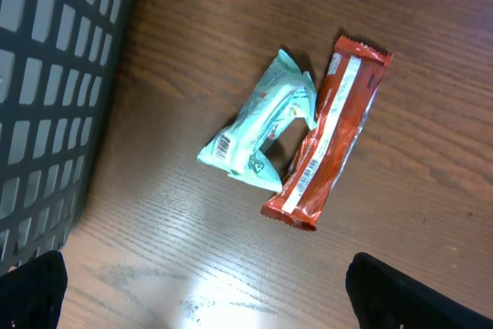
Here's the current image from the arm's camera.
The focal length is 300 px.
[request] What lateral correction lines the TCP up with the barcode at pixel 308,175? Report lengths in mm. Use a full sentence.
[reply] Measured sideways from the fingers, the position of the barcode at pixel 308,175 is 92 millimeters right.
[request] how far forward along the gripper's pointing direction is the barcode at pixel 308,175 relative to the finger tips
Report lengths in mm. Use a full sentence.
[reply] The gripper's remaining advance to be level with the barcode at pixel 308,175 is 160 millimeters.
[request] To center the green packet on the gripper's axis, what sideways and vertical motion is required? Report lengths in mm. Use a full sentence.
[reply] Lining the jaws up with the green packet requires a translation of 63 millimeters right and 14 millimeters up.
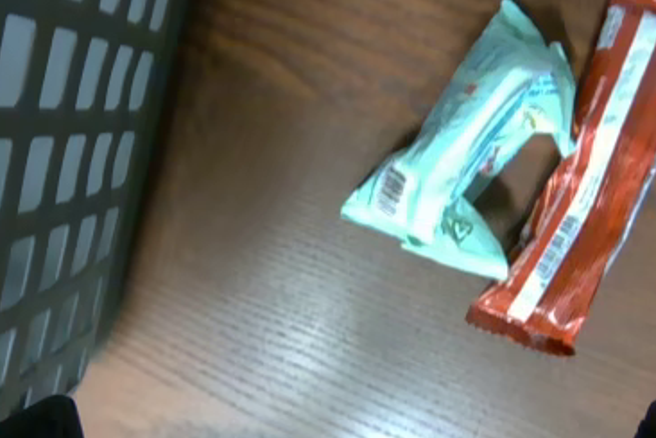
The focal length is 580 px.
[request] What lateral correction lines the TCP up with the barcode at pixel 395,180? Report lengths in mm. Use a full sentence.
[reply] Measured sideways from the fingers, the position of the barcode at pixel 395,180 is 18 millimeters right.
[request] how far forward along the gripper's pointing direction is the barcode at pixel 395,180 relative to the finger tips
Report lengths in mm. Use a full sentence.
[reply] The gripper's remaining advance to be level with the barcode at pixel 395,180 is 171 millimeters.
[request] To center the green packet on the gripper's axis, what sideways and vertical motion is required? Report lengths in mm. Use a full sentence.
[reply] Lining the jaws up with the green packet requires a translation of 63 millimeters right and 15 millimeters up.
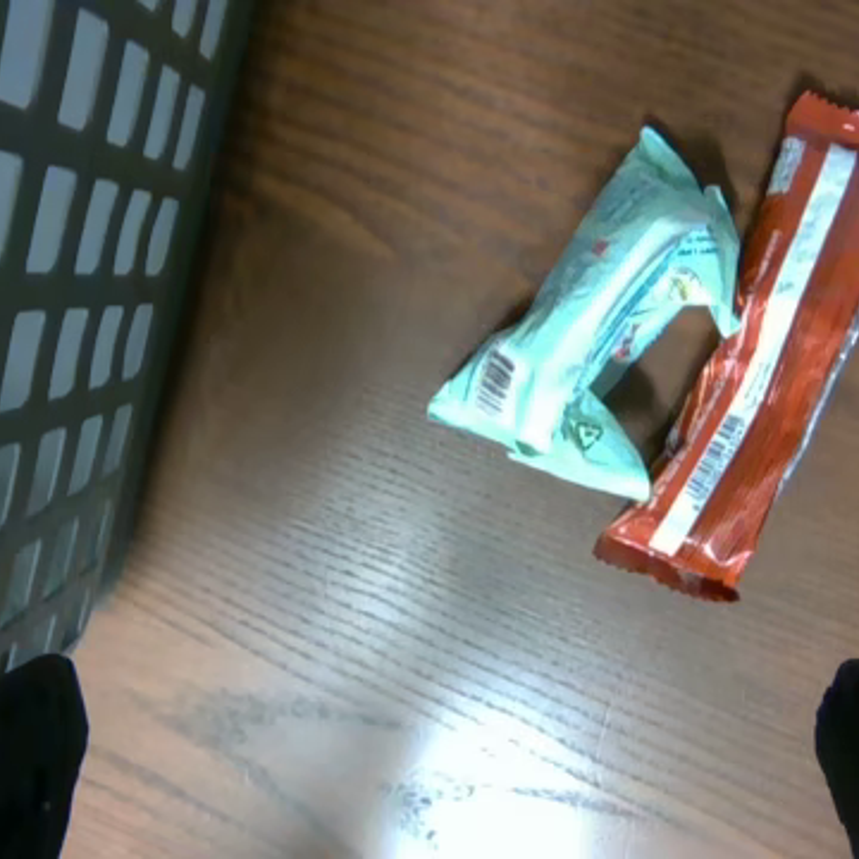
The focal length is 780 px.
[request] What lateral correction lines the TCP up with the barcode at pixel 499,368? Report lengths in mm. Use a full sentence.
[reply] Measured sideways from the fingers, the position of the barcode at pixel 499,368 is 18 millimeters right.
[request] how far forward along the gripper's pointing direction is the green packet relative to the finger tips
Report lengths in mm. Use a full sentence.
[reply] The gripper's remaining advance to be level with the green packet is 167 millimeters.
[request] To center the green packet on the gripper's axis, what sideways and vertical motion is required? Report lengths in mm. Use a full sentence.
[reply] Lining the jaws up with the green packet requires a translation of 63 millimeters right and 14 millimeters up.
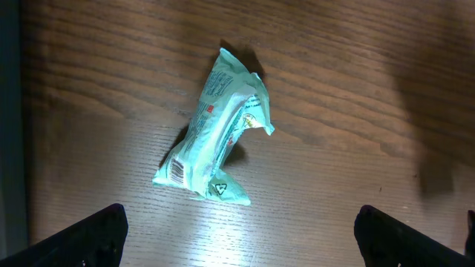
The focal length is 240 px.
[request] What lateral correction lines the TCP up with the green packet? Report lengths in mm. Use a full sentence.
[reply] Measured sideways from the fingers, the position of the green packet is 4 millimeters left.
[request] how far forward along the gripper's pointing direction is the barcode relative to the finger tips
Report lengths in mm. Use a full sentence.
[reply] The gripper's remaining advance to be level with the barcode is 81 millimeters.
